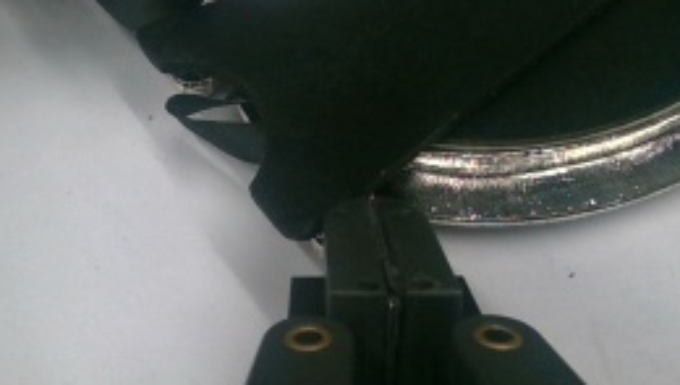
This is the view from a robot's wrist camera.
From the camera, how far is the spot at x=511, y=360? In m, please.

0.061 m.

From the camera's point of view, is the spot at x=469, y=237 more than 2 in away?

Yes.

